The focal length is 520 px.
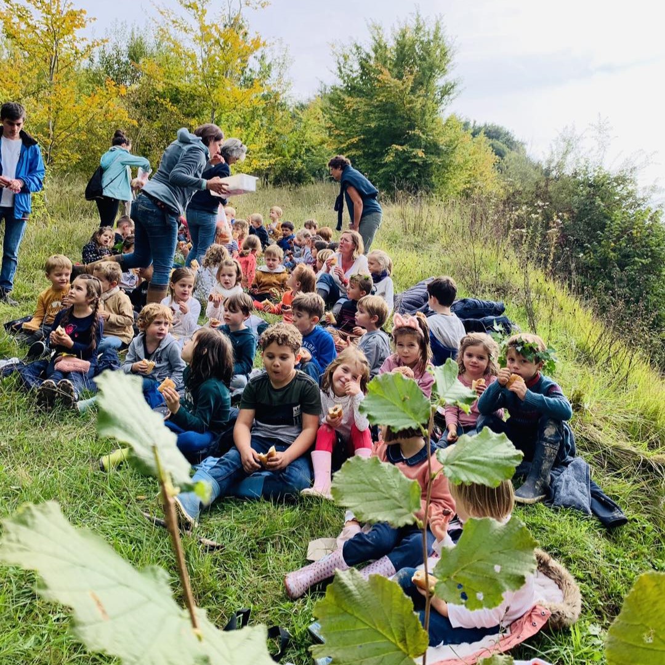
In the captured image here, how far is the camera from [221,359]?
3.67m

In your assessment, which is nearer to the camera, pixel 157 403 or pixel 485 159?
pixel 157 403

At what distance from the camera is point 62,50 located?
9.13 metres

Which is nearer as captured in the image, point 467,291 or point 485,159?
point 467,291

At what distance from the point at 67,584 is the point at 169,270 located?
500 cm

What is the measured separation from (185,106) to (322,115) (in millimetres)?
8932

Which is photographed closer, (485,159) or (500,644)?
(500,644)

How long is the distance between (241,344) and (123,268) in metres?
1.92

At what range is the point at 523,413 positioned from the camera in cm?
348

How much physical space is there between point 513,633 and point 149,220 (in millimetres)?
4164

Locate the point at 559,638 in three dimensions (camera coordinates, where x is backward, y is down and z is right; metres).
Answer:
(-2.20, 1.30, 0.96)

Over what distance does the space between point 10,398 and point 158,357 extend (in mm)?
1075

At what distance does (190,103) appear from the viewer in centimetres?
1284

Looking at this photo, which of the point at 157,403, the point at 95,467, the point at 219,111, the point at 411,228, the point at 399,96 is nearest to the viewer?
the point at 95,467

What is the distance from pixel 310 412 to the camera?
11.6 ft

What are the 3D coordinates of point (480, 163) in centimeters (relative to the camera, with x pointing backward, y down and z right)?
(-2575, -837, 733)

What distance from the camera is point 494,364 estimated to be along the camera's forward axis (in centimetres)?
394

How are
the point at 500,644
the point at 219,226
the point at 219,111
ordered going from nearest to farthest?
the point at 500,644, the point at 219,226, the point at 219,111

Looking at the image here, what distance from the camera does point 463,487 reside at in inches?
84.9

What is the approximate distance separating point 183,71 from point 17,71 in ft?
13.4

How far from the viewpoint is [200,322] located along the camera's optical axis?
605cm

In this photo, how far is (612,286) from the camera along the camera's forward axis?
33.1 feet

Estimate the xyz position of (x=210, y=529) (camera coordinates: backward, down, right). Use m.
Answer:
(-2.84, 1.07, -0.67)
